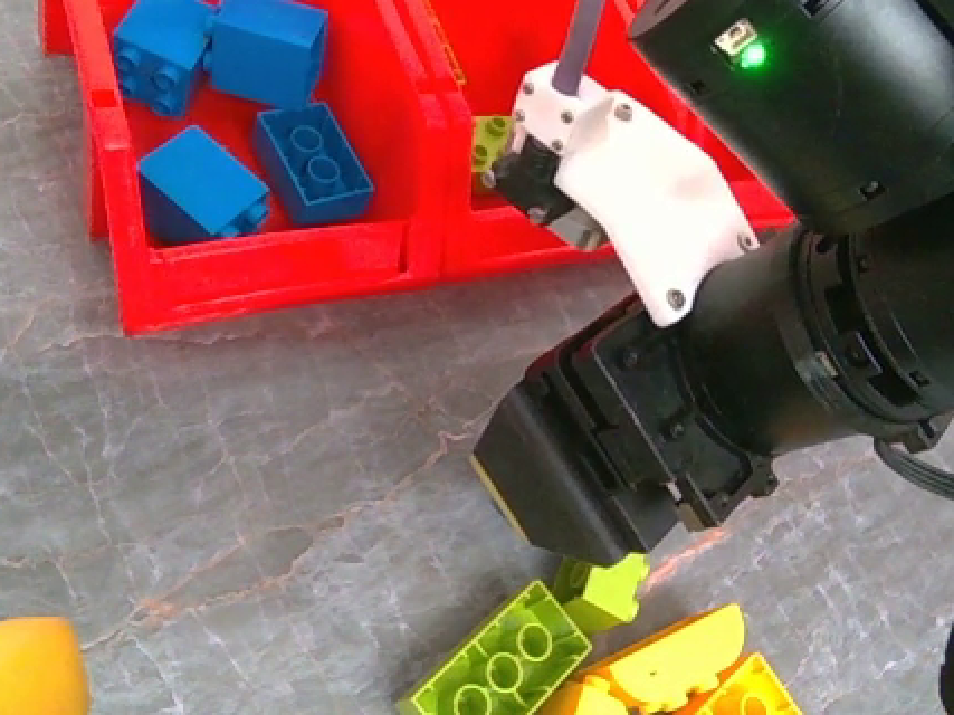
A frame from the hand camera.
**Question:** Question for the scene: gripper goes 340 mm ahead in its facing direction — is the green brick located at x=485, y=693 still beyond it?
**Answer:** No

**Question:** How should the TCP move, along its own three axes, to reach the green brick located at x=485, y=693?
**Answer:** Left 7 mm, then down 162 mm, then forward 140 mm

